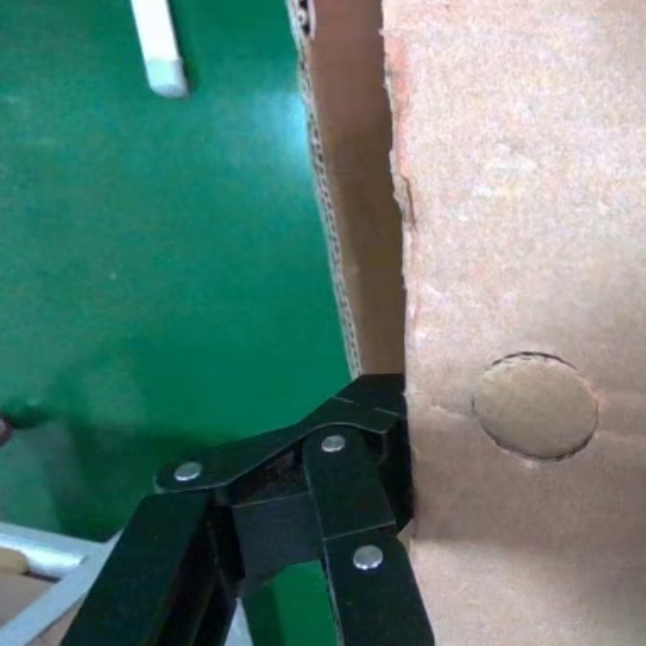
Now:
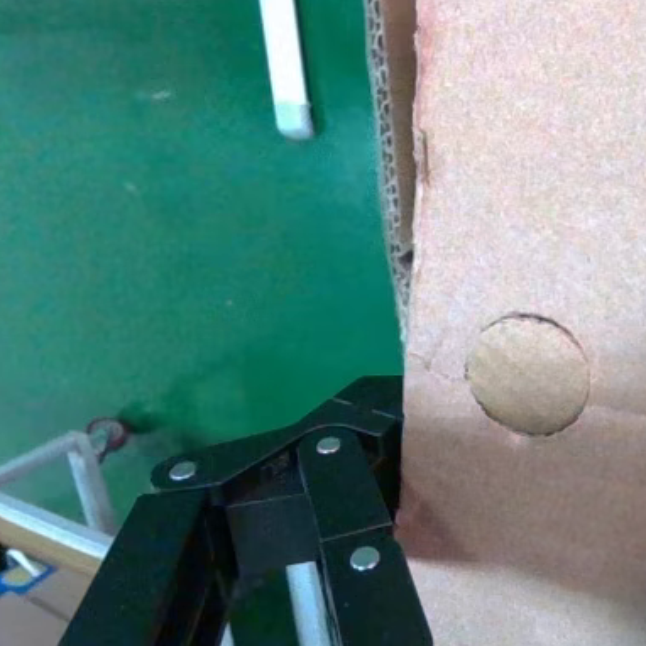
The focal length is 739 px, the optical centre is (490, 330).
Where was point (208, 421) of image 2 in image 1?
[101, 412]
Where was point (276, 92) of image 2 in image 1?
[145, 48]
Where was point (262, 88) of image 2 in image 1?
[130, 46]
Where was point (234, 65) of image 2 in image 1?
[97, 23]
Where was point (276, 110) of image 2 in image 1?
[147, 68]
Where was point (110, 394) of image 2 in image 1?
out of view
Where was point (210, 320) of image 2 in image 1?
[91, 296]
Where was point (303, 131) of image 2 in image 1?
[177, 88]
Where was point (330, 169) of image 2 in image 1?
[209, 126]
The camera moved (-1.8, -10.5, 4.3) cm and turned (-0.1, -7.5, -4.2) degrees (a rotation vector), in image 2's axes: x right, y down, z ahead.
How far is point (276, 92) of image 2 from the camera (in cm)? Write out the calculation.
Match in image 1: (145, 48)
Lens distortion: small
With the camera's turn undone = (145, 48) rotated by (0.1, 7.5, 4.2) degrees = (276, 40)
Shift in y = 40 - 92 = -52 px
Pixels from centre = 40 - 330 = -290 px
Depth = (focal length × move down - pixels from centre × move ahead) / shift = (739 × (-10.5) - (-290) × 4.3) / (-52) = (-7759.5 - (-1247)) / (-52) = -6512.5 / (-52) = 125.2 cm
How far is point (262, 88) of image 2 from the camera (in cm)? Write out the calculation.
Match in image 1: (130, 46)
Lens distortion: small
With the camera's turn undone = (130, 46) rotated by (0.1, 7.5, 4.2) degrees = (263, 38)
Shift in y = 38 - 88 = -50 px
Pixels from centre = 38 - 330 = -292 px
Depth = (focal length × move down - pixels from centre × move ahead) / shift = (739 × (-10.5) - (-292) × 4.3) / (-50) = (-7759.5 - (-1255.6)) / (-50) = -6503.9 / (-50) = 130.1 cm
